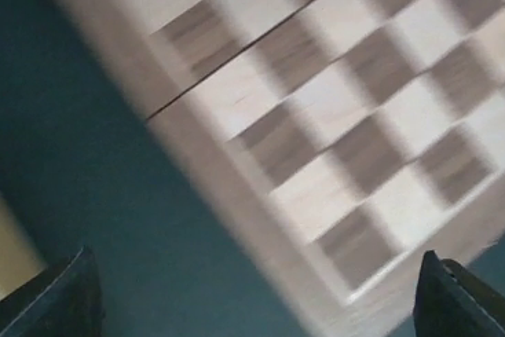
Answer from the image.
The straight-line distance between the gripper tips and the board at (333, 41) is 17.1 cm.
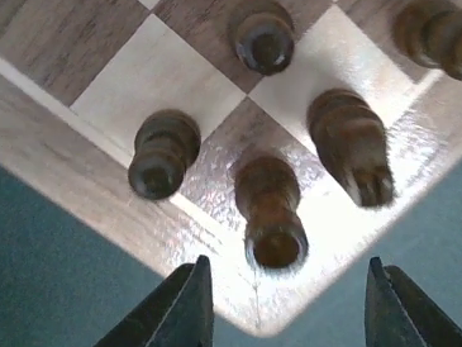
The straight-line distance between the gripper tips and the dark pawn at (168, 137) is 4.2 cm.
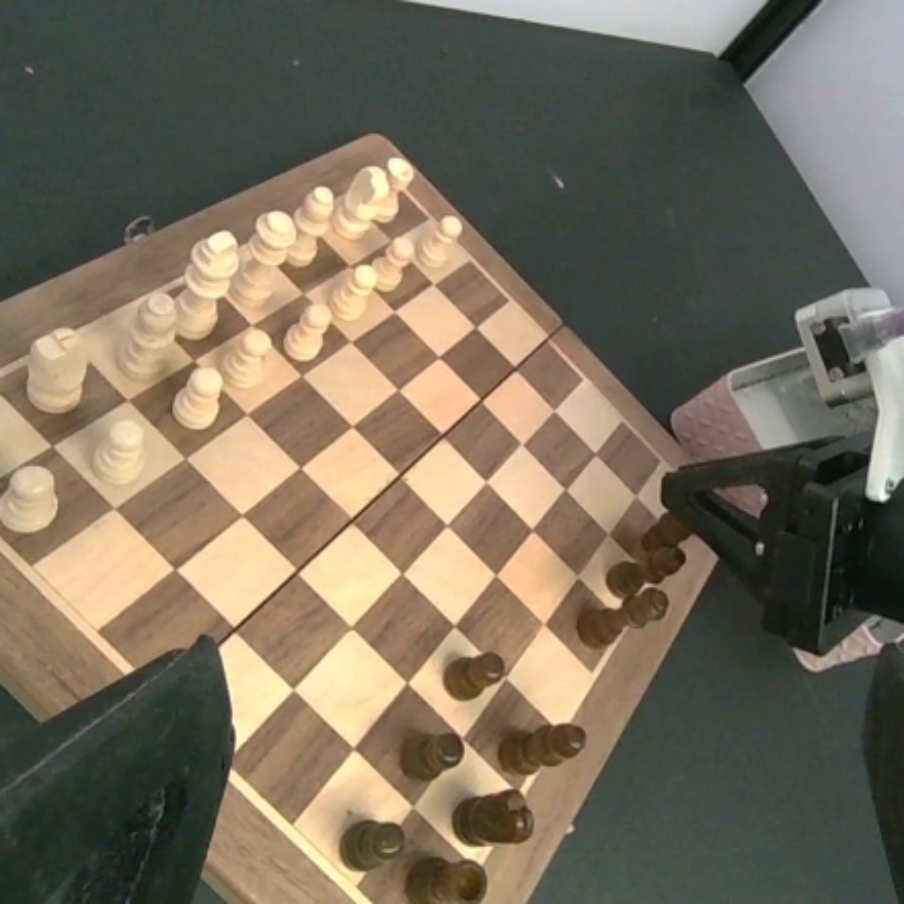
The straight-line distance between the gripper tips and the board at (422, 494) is 25.1 cm.
